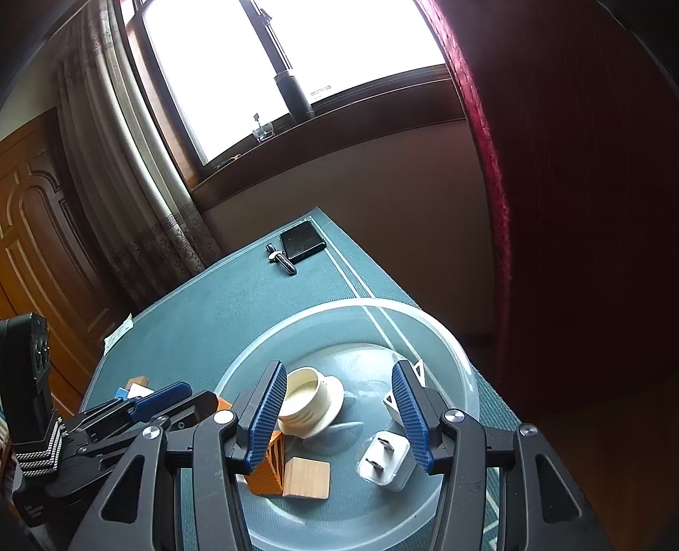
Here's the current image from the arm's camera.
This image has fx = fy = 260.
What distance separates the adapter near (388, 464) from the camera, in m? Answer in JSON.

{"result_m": 0.116}

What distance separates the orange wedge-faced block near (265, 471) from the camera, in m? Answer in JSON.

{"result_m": 0.150}

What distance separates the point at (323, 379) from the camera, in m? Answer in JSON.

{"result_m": 0.196}

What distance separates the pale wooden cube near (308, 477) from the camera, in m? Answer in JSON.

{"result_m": 0.150}

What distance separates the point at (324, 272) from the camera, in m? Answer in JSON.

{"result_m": 0.386}

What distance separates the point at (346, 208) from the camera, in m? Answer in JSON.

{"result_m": 0.748}

